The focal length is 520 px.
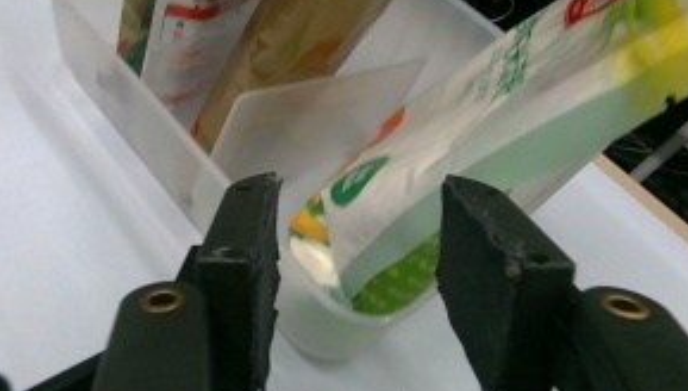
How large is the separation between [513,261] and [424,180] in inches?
2.87

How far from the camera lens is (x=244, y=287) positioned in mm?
71

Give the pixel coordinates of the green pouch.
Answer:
[567, 58]

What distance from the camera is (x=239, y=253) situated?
0.071 m

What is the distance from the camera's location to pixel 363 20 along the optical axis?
18.6 centimetres

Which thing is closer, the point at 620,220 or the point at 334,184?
the point at 334,184

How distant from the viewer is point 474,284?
0.085m

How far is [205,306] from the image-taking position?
68mm

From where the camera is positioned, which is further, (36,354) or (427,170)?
(36,354)

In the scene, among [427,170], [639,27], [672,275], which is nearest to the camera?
[639,27]

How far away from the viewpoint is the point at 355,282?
0.574 ft

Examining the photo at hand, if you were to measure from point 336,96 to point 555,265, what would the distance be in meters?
0.163

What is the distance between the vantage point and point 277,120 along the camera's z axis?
19.9 centimetres

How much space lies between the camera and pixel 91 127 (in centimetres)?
23.9

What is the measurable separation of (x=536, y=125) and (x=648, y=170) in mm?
1600

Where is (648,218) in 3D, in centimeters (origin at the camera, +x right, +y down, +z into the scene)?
(20.2, 1.5, 35.7)

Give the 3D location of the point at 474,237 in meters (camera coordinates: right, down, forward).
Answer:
(0.021, 0.007, 0.085)

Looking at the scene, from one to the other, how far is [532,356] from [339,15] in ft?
0.426
